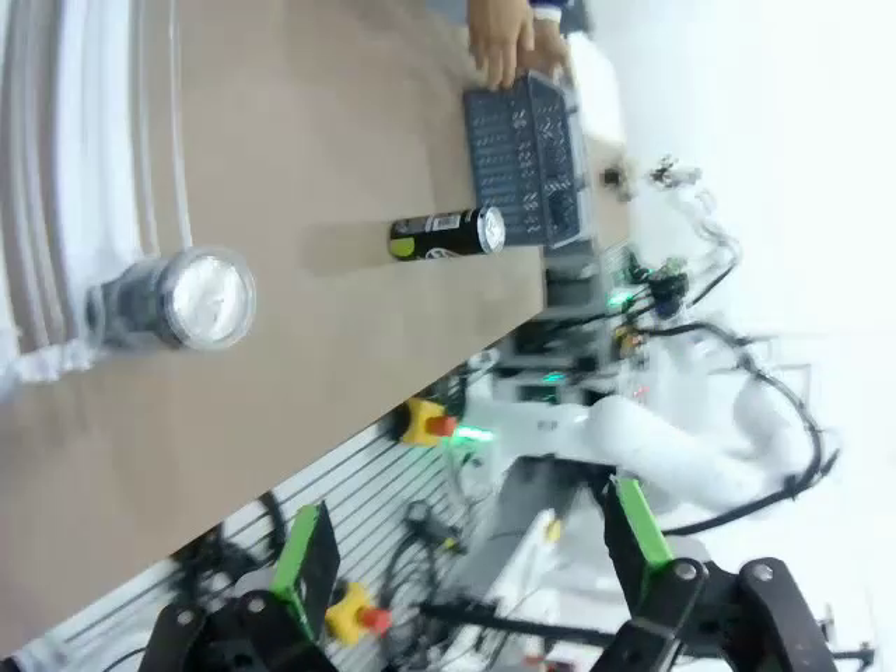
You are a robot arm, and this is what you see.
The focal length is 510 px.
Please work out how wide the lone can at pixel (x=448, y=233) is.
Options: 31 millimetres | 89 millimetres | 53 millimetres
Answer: 53 millimetres
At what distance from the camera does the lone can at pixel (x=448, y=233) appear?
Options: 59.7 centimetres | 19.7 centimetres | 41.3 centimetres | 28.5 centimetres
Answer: 59.7 centimetres
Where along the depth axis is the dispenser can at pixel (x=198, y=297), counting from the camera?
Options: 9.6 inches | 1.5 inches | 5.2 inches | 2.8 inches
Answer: 9.6 inches
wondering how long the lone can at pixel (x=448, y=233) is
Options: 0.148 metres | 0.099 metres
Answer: 0.148 metres
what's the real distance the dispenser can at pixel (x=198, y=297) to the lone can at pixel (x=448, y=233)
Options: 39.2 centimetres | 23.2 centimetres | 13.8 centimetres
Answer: 39.2 centimetres
